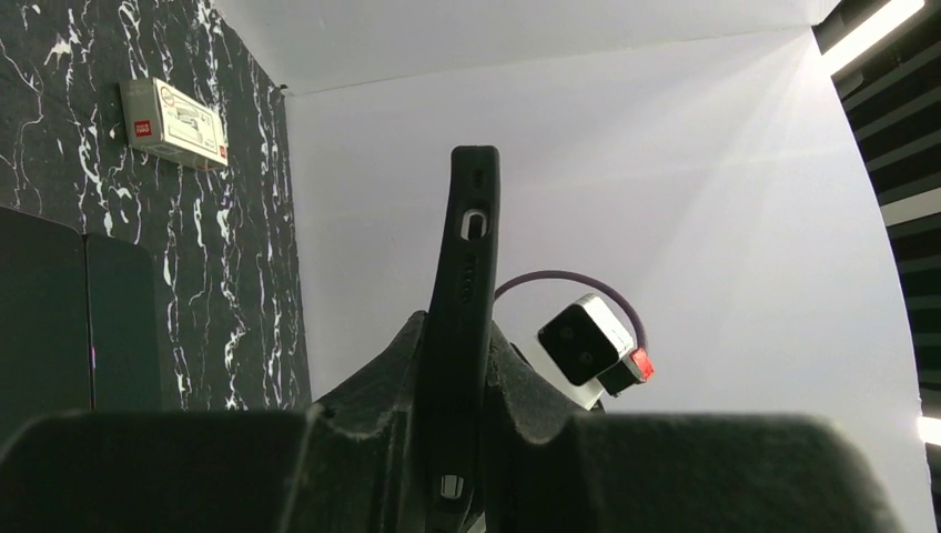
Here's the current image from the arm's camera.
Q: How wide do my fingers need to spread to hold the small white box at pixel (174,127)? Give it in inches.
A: 2.4 inches wide.
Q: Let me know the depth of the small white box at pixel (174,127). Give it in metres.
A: Maybe 0.415 metres.
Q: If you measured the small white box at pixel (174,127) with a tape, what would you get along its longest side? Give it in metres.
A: Probably 0.105 metres.
